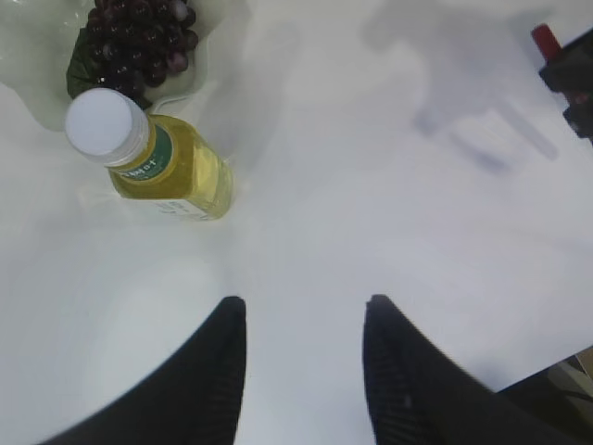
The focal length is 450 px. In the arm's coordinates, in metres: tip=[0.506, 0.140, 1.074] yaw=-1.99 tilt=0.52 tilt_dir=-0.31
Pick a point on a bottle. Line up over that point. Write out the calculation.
Bottle: pixel (170, 168)
Spot straight below the gripper: (321, 289)
Error right in the picture ≈ -0.099 m
Error up in the picture ≈ 0.084 m
Picture right, in the arm's axes = (cos(yaw), sin(yaw)) = (cos(-1.99), sin(-1.99)) = (-0.407, -0.913)
Picture up, in the arm's axes = (-sin(yaw), cos(yaw)) = (0.913, -0.407)
Move = error right × picture right + error up × picture up = -0.099 × (-0.407, -0.913) + 0.084 × (0.913, -0.407) = (0.117, 0.056) m
Target = tip + move = (0.506, 0.140) + (0.117, 0.056) = (0.623, 0.196) m
Distance to move = √(0.117² + 0.056²) = 0.130 m
Lined up to begin with (within 0.02 m)? 0.130 ≥ 0.02, so no
